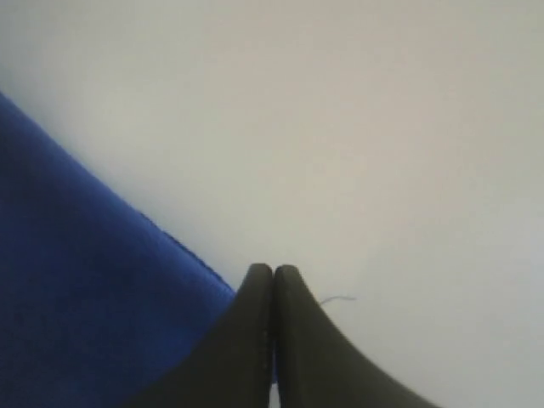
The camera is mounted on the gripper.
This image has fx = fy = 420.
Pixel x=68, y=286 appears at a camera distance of 0.159m.
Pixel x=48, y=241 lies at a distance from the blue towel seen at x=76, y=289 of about 0.021m.
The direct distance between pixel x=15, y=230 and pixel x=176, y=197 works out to 0.061m.
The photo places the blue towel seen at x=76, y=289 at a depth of 0.158m.
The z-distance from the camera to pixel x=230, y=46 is 0.186m.
